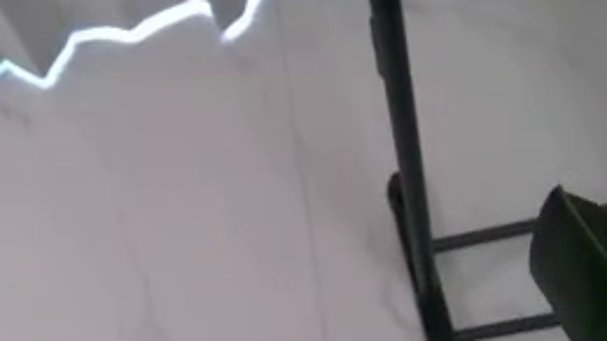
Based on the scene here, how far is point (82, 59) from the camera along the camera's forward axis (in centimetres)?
146.6

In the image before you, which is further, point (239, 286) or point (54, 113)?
point (54, 113)

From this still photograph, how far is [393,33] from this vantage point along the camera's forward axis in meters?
0.662

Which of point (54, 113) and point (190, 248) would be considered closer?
point (190, 248)

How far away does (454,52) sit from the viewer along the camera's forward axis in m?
1.325

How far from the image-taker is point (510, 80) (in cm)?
127.7

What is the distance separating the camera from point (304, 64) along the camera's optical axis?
137.2 cm

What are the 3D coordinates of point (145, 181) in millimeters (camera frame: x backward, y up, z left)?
(-1284, -19, 271)

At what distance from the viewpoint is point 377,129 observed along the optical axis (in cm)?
125.3

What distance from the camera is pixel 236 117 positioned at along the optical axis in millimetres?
1328

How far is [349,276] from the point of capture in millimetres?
1127

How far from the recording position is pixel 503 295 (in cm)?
106.7

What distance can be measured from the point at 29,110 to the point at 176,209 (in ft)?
1.341

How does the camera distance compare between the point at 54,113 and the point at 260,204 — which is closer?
the point at 260,204

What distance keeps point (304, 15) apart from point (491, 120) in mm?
403

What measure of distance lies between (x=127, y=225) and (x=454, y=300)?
529mm

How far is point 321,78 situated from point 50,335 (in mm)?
627

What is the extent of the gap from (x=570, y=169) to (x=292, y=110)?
1.438 feet

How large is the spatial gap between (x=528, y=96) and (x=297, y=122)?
0.359 metres

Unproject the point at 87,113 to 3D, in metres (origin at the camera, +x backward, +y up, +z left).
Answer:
(-1.391, 0.107, 0.403)

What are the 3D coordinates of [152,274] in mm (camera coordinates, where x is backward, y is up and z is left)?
(-1180, -165, 239)
